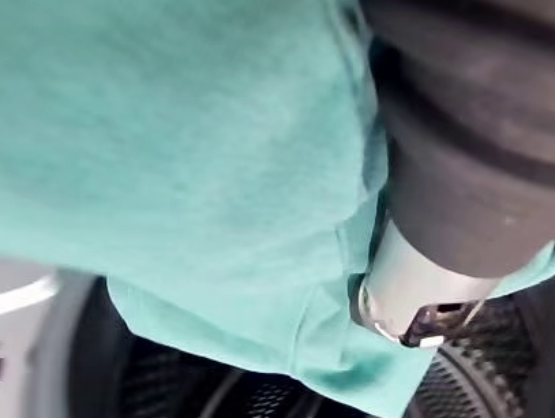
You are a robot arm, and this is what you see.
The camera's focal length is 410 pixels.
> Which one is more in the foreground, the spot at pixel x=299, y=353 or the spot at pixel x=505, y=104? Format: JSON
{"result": "spot at pixel x=505, y=104"}
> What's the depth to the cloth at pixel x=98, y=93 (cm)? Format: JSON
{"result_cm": 6.6}
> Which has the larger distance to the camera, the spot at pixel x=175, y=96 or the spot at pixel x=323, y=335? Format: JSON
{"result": "spot at pixel x=323, y=335"}
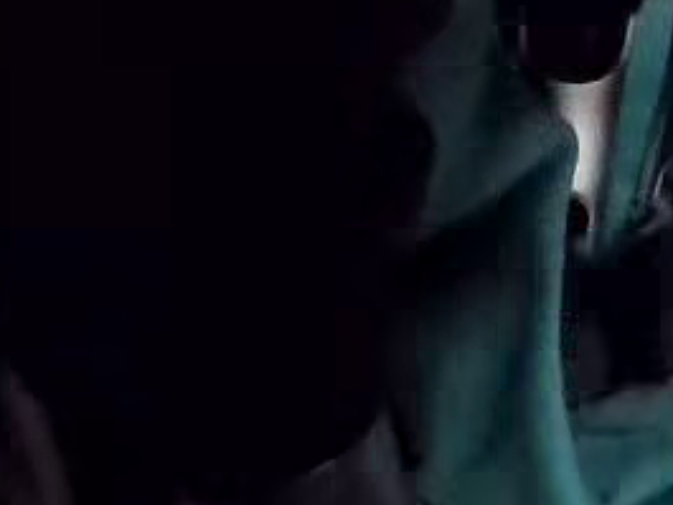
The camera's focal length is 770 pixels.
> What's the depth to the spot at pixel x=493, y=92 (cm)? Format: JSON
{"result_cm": 9.4}
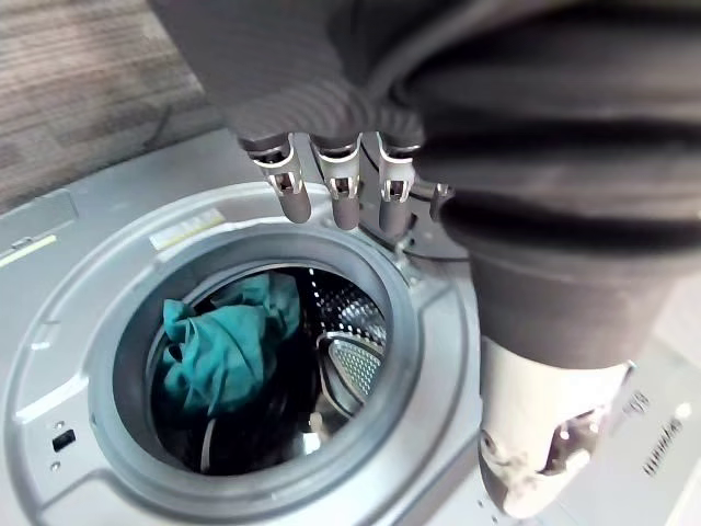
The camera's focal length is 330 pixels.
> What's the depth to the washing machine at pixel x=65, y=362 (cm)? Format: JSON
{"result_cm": 31.3}
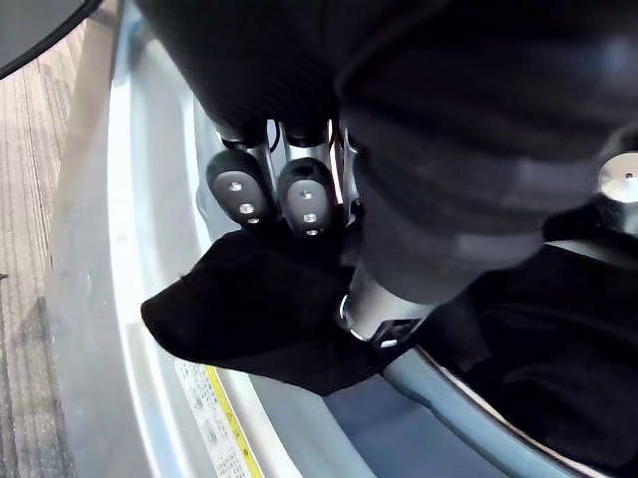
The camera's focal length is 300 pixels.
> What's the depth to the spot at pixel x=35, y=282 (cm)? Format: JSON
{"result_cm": 31.3}
